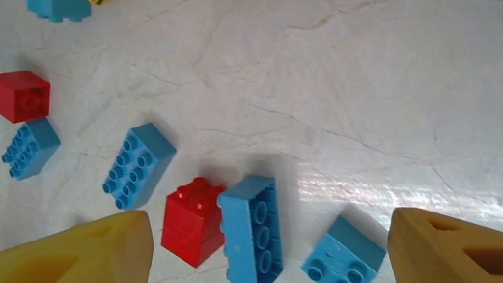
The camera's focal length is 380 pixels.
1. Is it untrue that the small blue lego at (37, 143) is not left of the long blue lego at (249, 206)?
yes
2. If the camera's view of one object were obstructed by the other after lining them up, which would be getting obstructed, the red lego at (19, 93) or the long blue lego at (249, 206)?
the red lego
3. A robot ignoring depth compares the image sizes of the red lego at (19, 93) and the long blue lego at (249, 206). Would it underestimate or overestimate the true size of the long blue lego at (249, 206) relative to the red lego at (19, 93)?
overestimate
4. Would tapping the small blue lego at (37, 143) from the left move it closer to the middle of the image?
yes
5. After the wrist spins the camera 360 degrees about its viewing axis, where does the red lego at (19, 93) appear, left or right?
left
